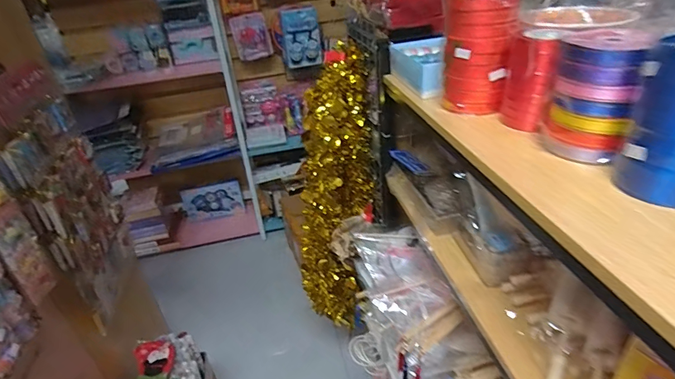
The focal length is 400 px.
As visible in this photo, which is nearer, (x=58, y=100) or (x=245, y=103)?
(x=58, y=100)

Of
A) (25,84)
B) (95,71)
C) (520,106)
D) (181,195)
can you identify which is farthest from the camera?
(181,195)

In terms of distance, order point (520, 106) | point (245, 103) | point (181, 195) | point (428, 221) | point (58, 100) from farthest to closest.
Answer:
1. point (181, 195)
2. point (245, 103)
3. point (58, 100)
4. point (428, 221)
5. point (520, 106)

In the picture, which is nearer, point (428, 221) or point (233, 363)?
point (428, 221)

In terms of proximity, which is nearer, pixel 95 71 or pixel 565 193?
pixel 565 193

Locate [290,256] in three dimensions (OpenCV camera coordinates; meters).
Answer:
(-0.296, 0.423, 2.543)

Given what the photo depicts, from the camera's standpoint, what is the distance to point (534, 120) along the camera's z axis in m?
0.56

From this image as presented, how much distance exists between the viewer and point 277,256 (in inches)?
100.51

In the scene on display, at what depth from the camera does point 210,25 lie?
6.313ft

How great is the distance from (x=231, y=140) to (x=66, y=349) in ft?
4.32

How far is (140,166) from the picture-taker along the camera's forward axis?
2184mm

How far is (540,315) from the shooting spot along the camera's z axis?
56.9 centimetres

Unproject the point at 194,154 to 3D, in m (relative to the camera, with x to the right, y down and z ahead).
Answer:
(-0.743, -0.181, 2.080)

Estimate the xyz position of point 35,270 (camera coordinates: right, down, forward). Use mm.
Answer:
(-596, 159, 791)

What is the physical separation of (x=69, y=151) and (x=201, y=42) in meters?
1.13

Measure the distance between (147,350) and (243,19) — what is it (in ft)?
5.21

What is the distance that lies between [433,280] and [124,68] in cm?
178.8

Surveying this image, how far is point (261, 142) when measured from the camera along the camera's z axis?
2320mm

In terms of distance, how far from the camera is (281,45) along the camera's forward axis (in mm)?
2224

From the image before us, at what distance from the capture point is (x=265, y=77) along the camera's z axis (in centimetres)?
232.4

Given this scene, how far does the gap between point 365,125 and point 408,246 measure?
34.9cm

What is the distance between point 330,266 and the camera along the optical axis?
4.215 ft

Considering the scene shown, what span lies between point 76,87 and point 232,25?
77.8 centimetres
